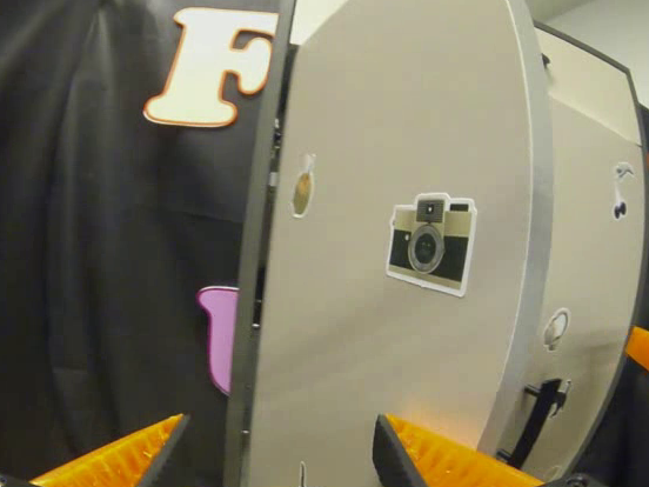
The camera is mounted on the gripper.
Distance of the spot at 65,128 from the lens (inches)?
around 22.2in
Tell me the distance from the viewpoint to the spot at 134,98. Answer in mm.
around 607mm
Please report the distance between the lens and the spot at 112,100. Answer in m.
around 0.599m
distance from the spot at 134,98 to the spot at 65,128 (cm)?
around 15.3cm
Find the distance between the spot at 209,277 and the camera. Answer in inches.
around 25.9in
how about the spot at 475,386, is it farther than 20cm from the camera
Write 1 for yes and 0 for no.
0
